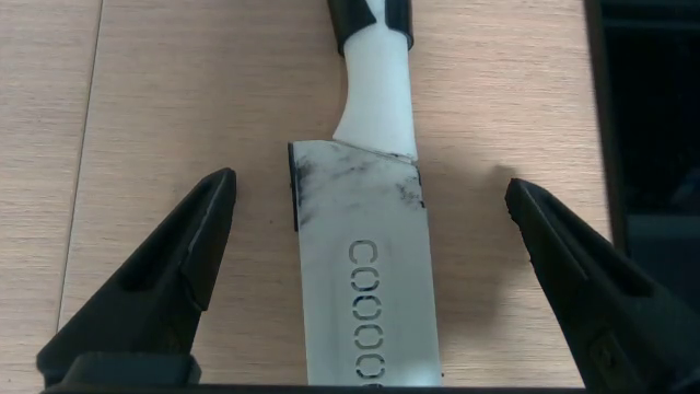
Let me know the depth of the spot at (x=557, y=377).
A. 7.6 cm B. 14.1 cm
B.

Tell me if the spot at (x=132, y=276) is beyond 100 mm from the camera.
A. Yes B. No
B.

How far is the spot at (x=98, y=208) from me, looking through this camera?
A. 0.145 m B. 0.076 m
A.

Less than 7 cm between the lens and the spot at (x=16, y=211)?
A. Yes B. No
B.

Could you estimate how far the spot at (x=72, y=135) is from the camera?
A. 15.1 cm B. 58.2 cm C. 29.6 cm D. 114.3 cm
A.

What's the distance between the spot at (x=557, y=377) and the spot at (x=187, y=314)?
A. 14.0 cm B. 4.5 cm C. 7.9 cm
A.

